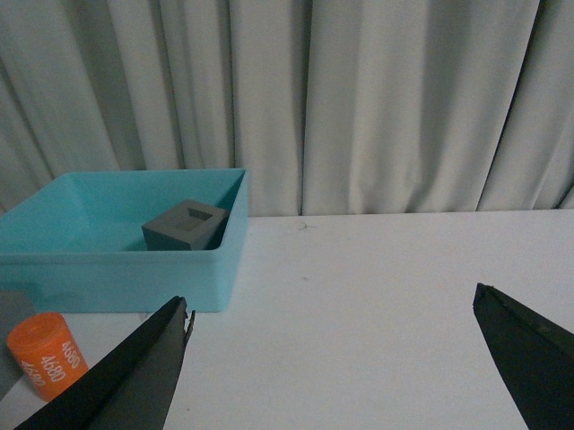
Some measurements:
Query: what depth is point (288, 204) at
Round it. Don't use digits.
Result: twenty-five inches
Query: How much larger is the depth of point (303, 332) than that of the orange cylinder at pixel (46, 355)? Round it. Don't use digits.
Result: four inches
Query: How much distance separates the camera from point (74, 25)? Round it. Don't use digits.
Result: nineteen inches
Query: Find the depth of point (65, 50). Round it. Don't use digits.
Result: twenty inches
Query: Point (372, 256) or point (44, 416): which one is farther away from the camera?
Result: point (372, 256)
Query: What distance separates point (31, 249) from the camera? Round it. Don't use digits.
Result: twenty inches
